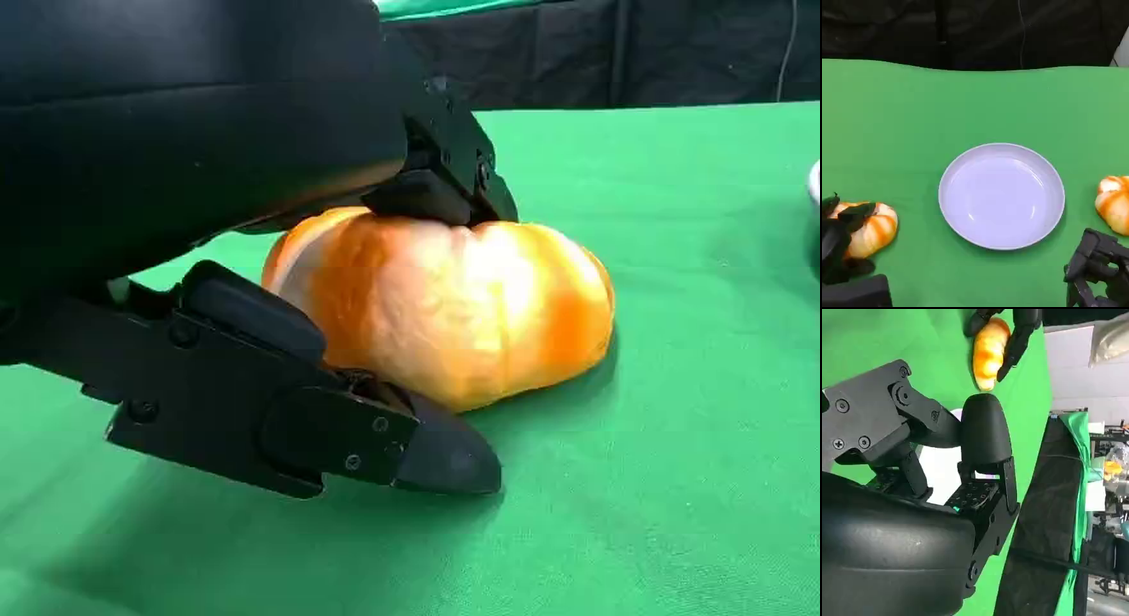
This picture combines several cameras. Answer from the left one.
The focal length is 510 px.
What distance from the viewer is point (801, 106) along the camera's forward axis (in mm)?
371

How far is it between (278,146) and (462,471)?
0.073 m

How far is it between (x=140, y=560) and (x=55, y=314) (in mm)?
78

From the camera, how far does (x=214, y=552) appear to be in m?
0.117

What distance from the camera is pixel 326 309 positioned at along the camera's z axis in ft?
0.423

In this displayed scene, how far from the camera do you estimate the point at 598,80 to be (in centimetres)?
83.6

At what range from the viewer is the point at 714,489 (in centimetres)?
11.0

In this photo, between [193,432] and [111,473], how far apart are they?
0.081 metres

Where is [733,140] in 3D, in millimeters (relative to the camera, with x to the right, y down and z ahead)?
(205, -110, 323)

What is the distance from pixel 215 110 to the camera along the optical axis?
63 millimetres

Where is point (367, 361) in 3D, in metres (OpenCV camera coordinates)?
(-0.012, 0.013, 0.125)

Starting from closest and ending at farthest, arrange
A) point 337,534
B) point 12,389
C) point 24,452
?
point 337,534
point 24,452
point 12,389

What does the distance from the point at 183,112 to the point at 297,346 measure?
0.143 feet

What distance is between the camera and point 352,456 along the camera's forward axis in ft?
0.303

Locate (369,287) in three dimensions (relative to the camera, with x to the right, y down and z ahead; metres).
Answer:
(-0.012, -0.005, 0.123)

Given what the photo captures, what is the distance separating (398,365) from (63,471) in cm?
10.2

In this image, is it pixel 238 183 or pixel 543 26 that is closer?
pixel 238 183

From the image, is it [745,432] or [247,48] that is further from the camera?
[745,432]

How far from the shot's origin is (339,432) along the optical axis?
9.0 centimetres

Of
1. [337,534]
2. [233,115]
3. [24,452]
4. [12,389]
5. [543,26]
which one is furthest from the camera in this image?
[543,26]

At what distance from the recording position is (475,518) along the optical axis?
0.115m

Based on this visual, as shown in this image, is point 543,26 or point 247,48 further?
point 543,26

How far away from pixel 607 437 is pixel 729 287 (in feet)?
0.289
